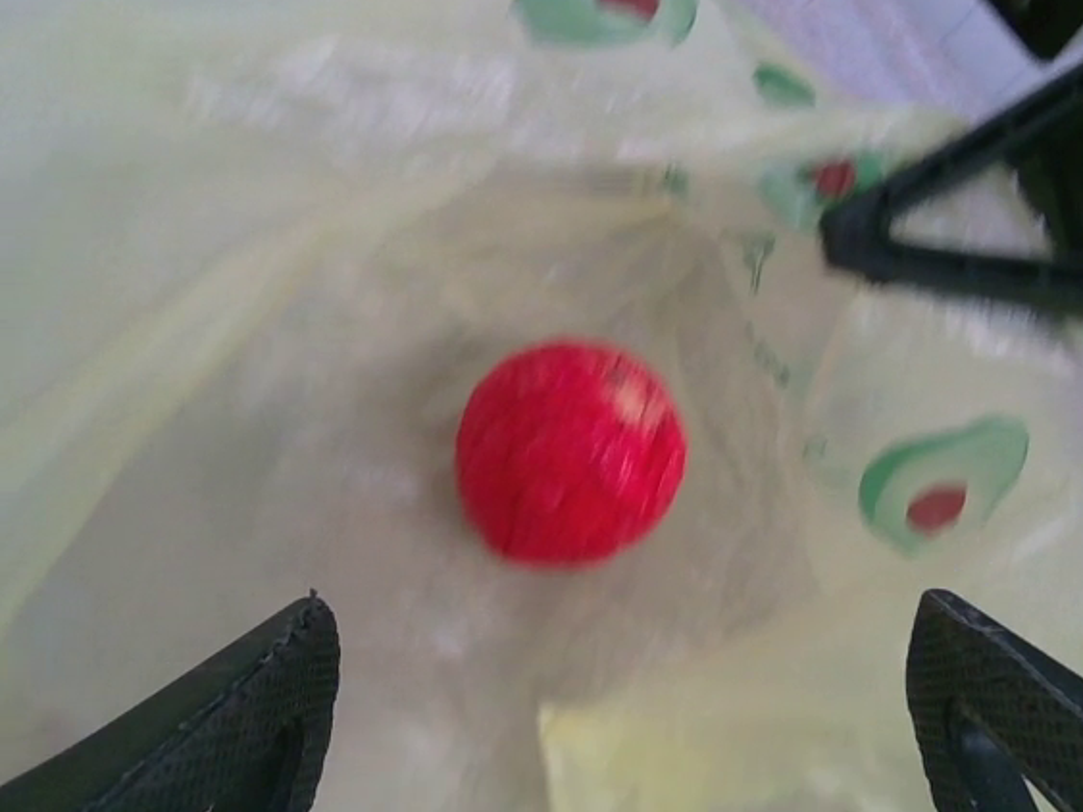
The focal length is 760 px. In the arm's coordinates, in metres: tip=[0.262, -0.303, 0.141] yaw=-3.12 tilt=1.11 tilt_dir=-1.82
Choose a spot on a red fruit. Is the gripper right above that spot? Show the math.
Red fruit: at (572, 456)
Where the gripper would land: (382, 743)
Offset right in the picture ≈ 0.026 m
Offset up in the picture ≈ 0.064 m
Picture right, in the arm's axes = (cos(yaw), sin(yaw)) = (cos(-3.12), sin(-3.12)) = (-1.000, -0.022)
Picture up, in the arm's axes = (-sin(yaw), cos(yaw)) = (0.022, -1.000)
Move = offset right * picture right + offset up * picture up = 0.026 * (-1.000, -0.022) + 0.064 * (0.022, -1.000) = (-0.025, -0.065) m
Target = tip + move = (0.262, -0.303) + (-0.025, -0.065) = (0.237, -0.368) m
Distance to move = sqrt((-0.025)^2 + (-0.065)^2) = 0.070 m
Lined up (within 0.02 m)? 0.070 >= 0.02, so no
